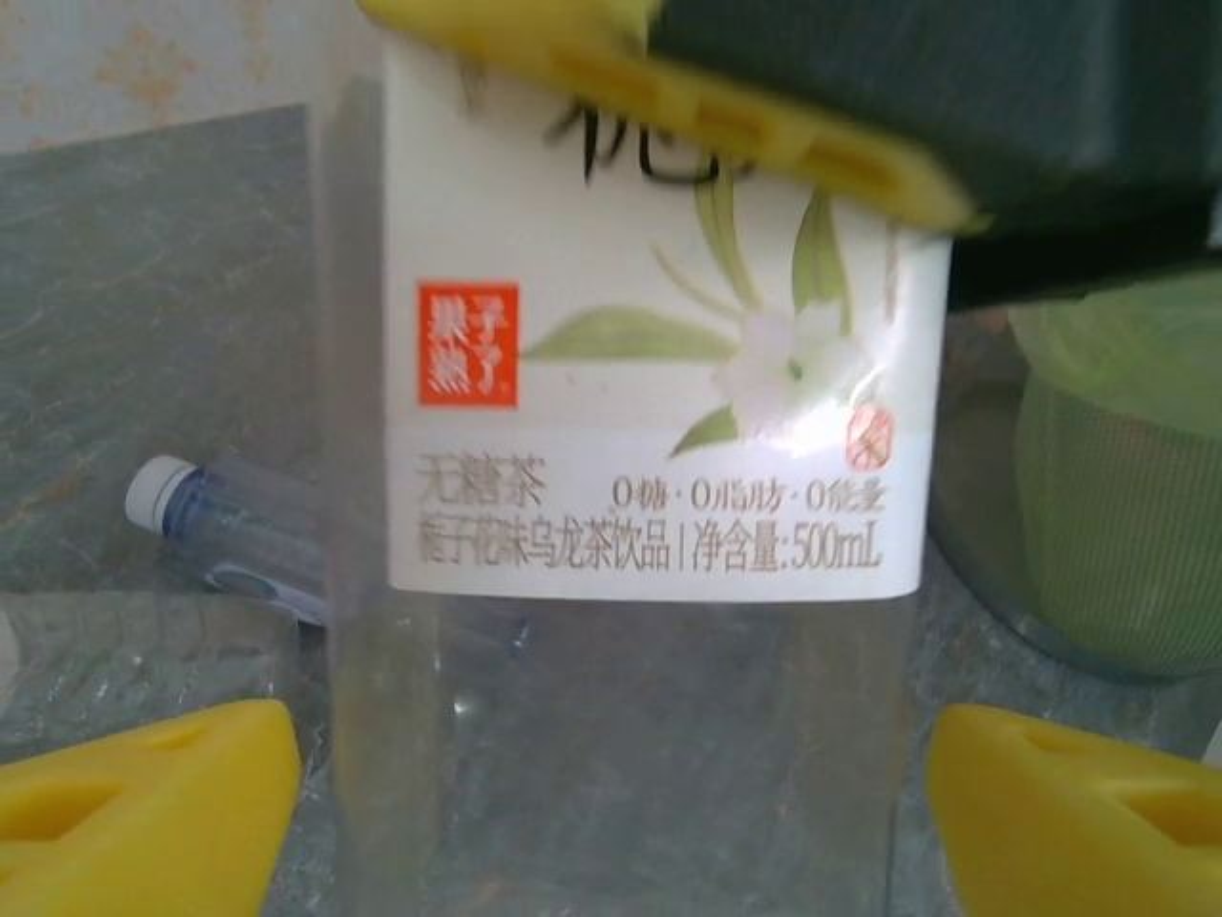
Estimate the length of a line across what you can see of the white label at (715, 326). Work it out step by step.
Real span ~ 5.5 cm
Opposite edges: (383, 316), (943, 334)
Span in the image = sqrt((943 - 383)**2 + (334 - 316)**2) = 560 px
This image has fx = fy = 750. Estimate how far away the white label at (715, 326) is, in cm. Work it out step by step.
Distance = focal length * real span / span in the image = 750 * 5.5 / 560 = 7.4 cm
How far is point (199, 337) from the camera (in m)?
0.410
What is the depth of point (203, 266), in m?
0.441
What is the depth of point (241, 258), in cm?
45.1
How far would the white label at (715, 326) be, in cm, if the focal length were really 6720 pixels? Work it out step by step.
Distance = focal length * real span / span in the image = 6720 * 5.5 / 560 = 66.0 cm
